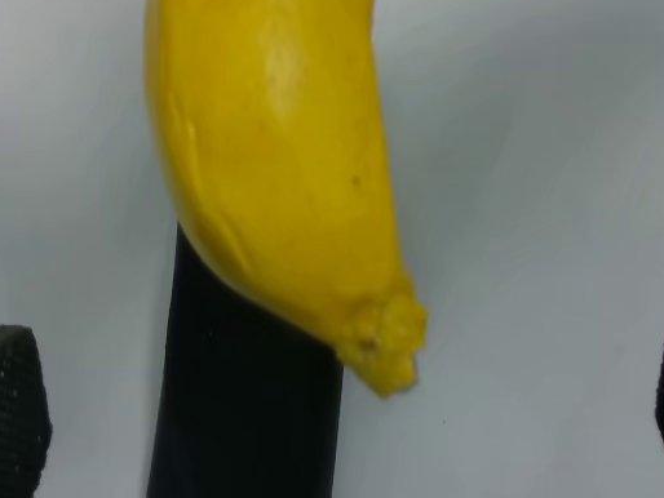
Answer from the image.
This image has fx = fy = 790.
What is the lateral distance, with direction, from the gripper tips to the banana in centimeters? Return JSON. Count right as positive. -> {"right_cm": -1.0}
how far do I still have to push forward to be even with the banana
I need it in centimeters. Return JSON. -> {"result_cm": 2.7}
